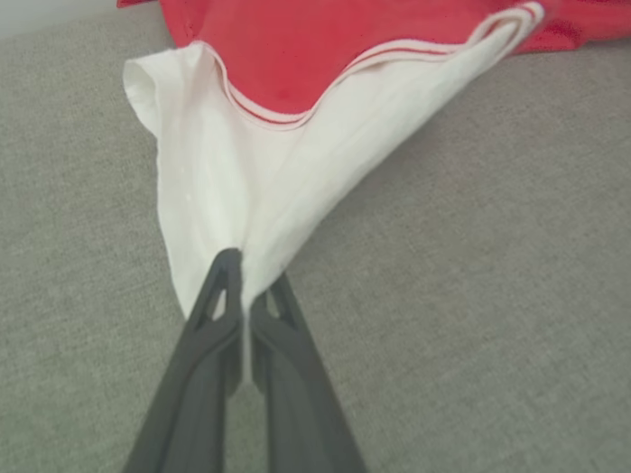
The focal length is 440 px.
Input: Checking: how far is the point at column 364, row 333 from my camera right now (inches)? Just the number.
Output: 6.6
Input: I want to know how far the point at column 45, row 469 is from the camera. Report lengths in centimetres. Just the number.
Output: 13.0
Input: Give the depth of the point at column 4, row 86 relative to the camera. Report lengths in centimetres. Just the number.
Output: 23.0
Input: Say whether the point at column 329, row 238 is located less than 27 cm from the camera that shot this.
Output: yes
